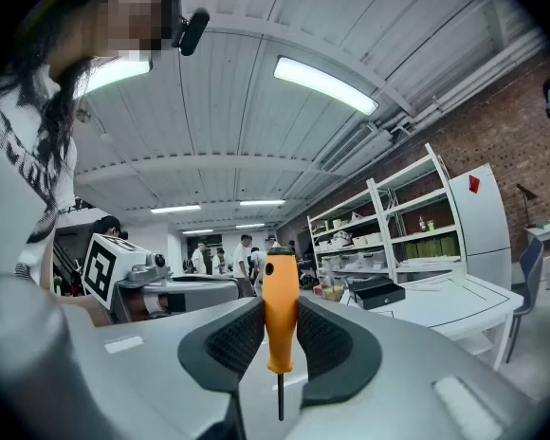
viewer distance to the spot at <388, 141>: 6.0 ft
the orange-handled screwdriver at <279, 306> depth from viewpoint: 0.3 ft
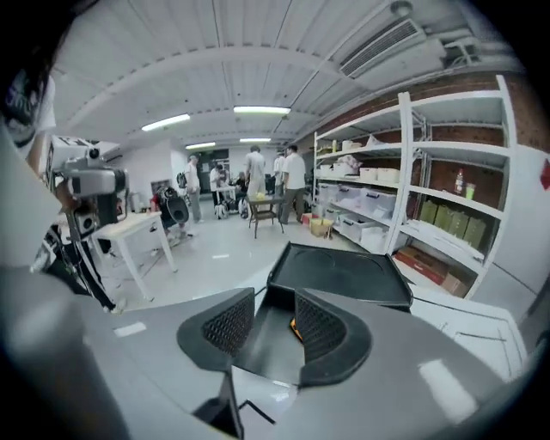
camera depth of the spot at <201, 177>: 17.7 ft
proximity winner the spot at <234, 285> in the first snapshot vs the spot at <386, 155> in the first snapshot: The spot at <234, 285> in the first snapshot
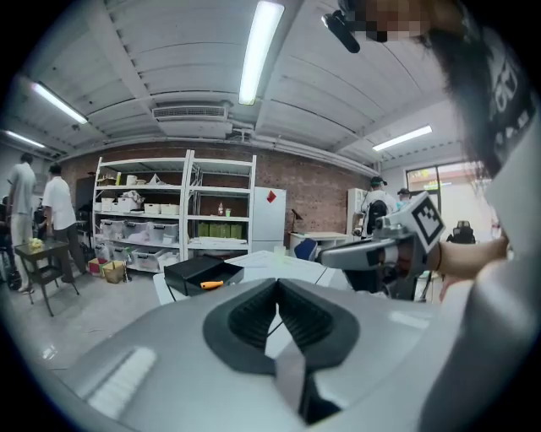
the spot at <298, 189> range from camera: 9.3 ft
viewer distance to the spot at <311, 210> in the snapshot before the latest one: 11.6 ft
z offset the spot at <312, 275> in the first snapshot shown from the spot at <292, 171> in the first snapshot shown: 3.6 ft
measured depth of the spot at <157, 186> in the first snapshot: 8.7 ft
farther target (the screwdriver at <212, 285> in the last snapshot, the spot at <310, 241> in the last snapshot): The spot at <310, 241> in the last snapshot
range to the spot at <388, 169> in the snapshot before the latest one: 3.7 ft
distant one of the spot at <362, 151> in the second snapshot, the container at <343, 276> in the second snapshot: The spot at <362, 151> in the second snapshot
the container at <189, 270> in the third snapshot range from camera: 1.5 ft
